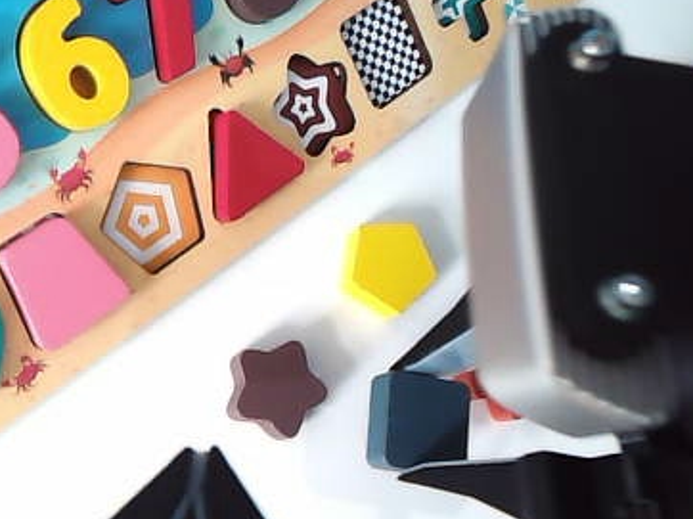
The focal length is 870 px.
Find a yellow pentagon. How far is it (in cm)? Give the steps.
Pixel: (389, 265)
Edge pixels: (389, 225), (389, 315)
Size in the image = 315 - 225 = 90 px
True size ~ 2.8 cm
Depth = focal length * true size / size in the image = 870 * 2.8 / 90 = 27.1 cm
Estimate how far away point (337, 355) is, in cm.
26.8
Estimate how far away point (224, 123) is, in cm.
24.0
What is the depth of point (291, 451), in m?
0.261
